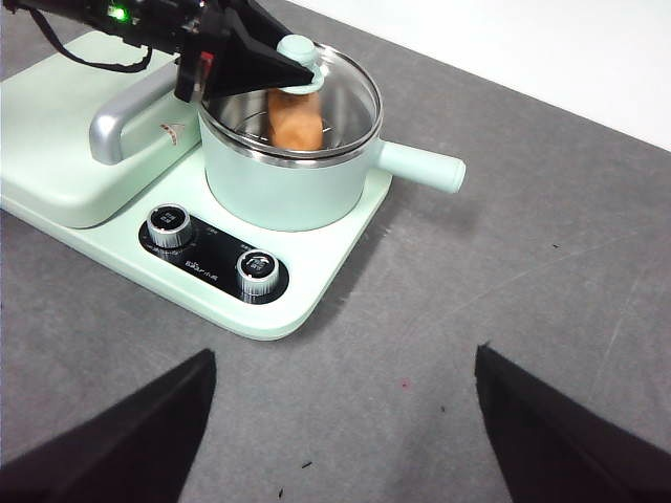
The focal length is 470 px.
Identify whether the small steamer at 283,183 is left or right of the gripper in the image.
Answer: left
Depth to the orange-brown potato at 297,119, please. Give it in centimetres. Leave out the unit.
Answer: 39.8
To center the lid at 351,100 on the gripper's axis, what sideways and vertical motion is required? Give it in centimetres. Leave out the unit. Use signs: + is right and up.
Answer: (0.7, 4.4)
Does the TCP fall short of the lid at 351,100 after 24 cm along its heading?
Answer: Yes.
Determine if the end effector, advanced 20 cm along its pointing direction, would still be short of the small steamer at 283,183.
Answer: Yes.
Operator check: the orange-brown potato at 297,119 left or right of TCP?
Answer: left
